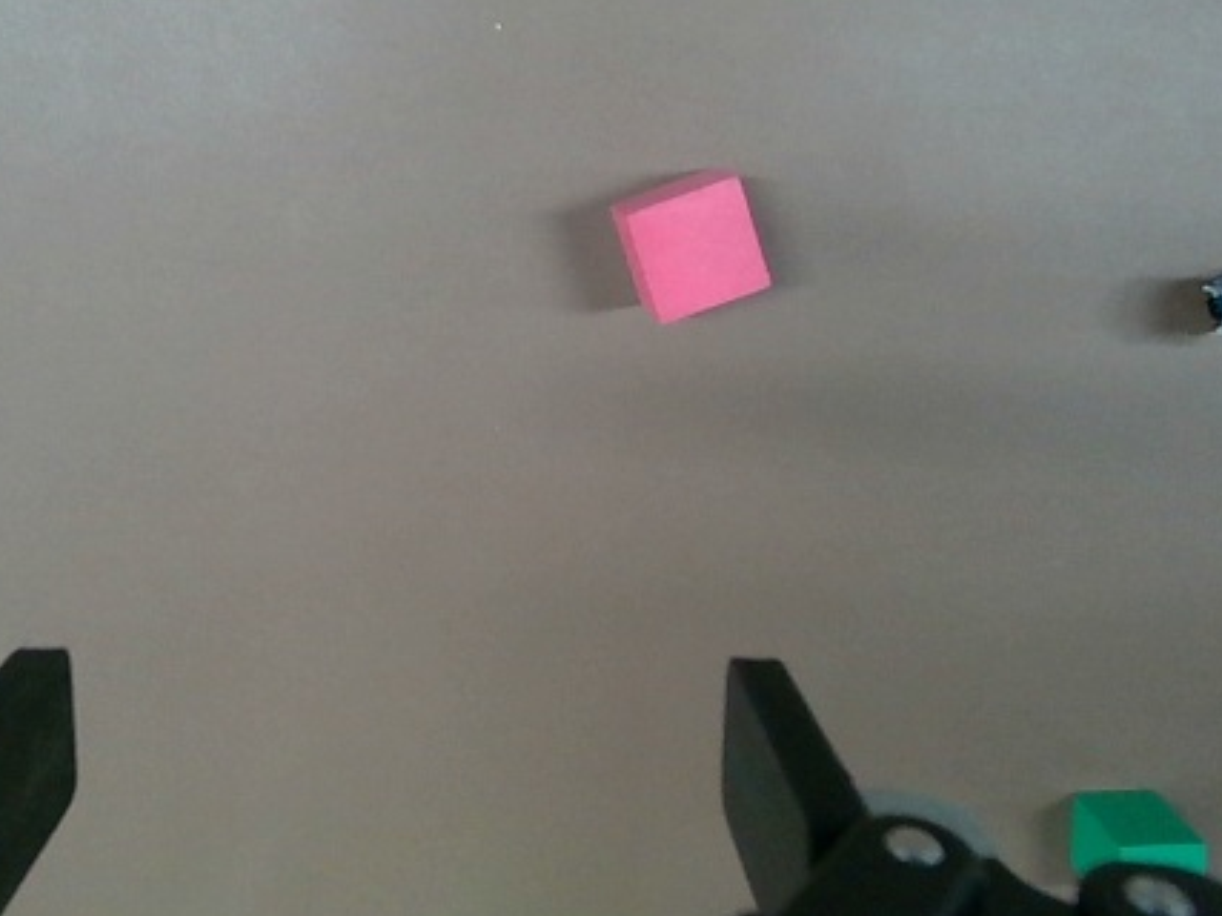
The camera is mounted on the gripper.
Question: Which way, left or right, should the green cube at [1120, 825] be dragged across the image to reach the pink cube at [685, 233]? Format: JSON
Answer: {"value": "left"}

Question: Vertical direction only, in the image: which way is the green cube at [1120, 825] from the pink cube at [685, 233], up or down? Format: JSON
Answer: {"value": "down"}

Question: is a 8.4 cm opening between the fingers too small for the pink cube at [685, 233]? Format: JSON
Answer: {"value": false}

